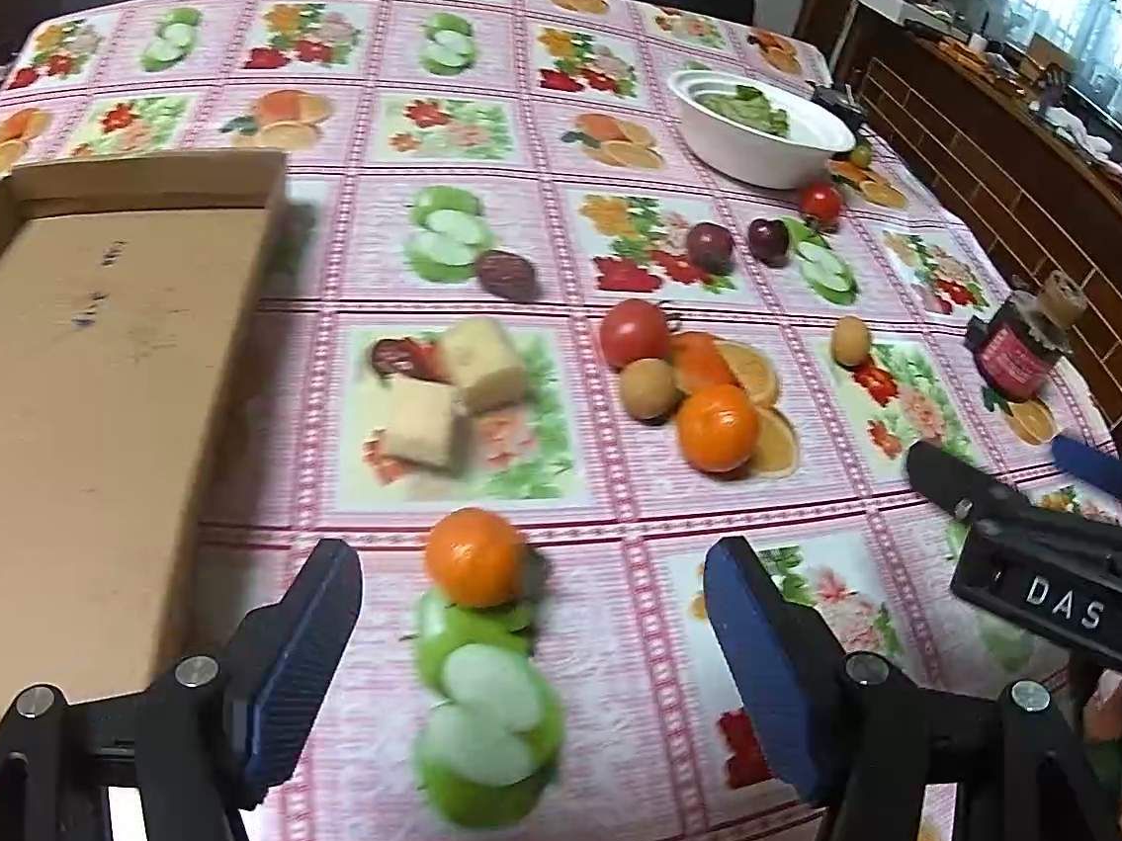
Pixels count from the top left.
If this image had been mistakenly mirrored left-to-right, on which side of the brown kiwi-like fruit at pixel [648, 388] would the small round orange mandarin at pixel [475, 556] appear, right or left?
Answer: right
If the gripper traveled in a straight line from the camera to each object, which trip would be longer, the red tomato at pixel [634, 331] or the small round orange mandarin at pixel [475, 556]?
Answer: the red tomato
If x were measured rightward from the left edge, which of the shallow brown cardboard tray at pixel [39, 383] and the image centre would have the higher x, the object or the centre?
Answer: the centre
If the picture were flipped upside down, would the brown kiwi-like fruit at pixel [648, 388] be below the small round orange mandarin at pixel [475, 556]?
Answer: yes
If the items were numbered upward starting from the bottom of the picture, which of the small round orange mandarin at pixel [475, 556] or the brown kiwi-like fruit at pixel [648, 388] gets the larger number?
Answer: the brown kiwi-like fruit
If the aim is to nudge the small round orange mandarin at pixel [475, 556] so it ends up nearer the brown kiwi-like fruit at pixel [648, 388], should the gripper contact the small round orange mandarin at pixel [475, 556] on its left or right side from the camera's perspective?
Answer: left
